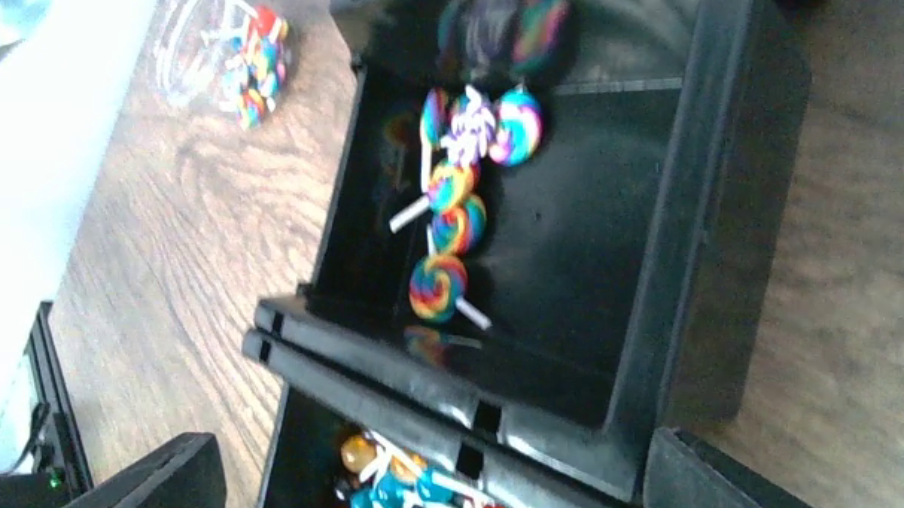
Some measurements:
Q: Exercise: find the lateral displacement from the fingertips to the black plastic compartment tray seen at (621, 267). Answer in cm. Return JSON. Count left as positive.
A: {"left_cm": -6.2}
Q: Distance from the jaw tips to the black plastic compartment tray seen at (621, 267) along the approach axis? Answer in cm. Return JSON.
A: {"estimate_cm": 10.0}
